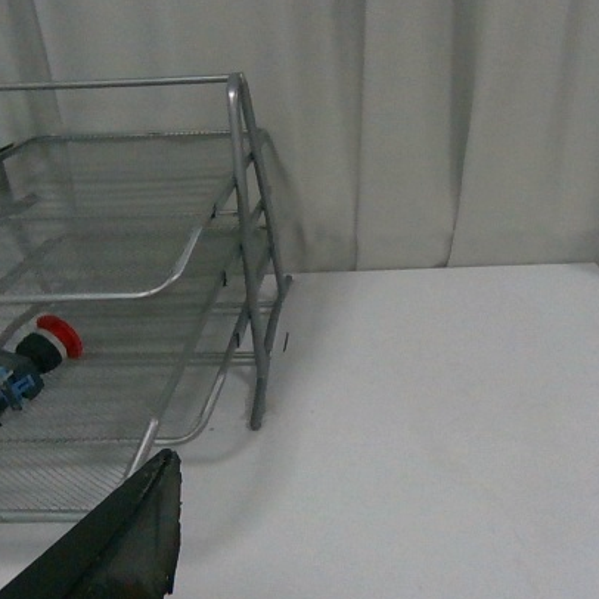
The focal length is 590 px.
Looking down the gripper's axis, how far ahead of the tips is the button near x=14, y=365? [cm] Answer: Roughly 24.4 centimeters.
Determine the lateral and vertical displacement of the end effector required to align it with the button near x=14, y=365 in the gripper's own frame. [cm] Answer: Left 23.2 centimeters, down 15.0 centimeters.
